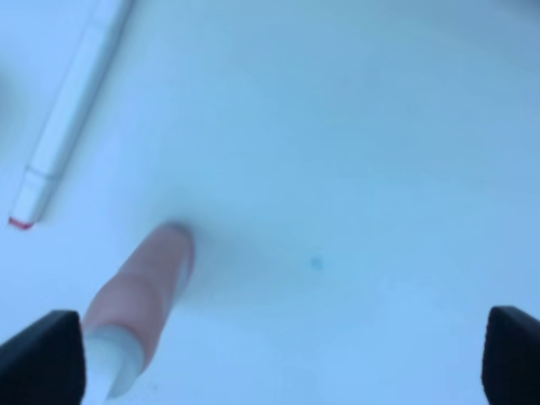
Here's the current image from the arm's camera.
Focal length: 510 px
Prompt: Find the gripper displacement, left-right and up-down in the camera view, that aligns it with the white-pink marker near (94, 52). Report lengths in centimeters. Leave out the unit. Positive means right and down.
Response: [-8.8, -4.3]

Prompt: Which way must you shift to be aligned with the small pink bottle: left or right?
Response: left

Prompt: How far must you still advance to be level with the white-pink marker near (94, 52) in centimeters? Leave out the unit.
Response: 17.8

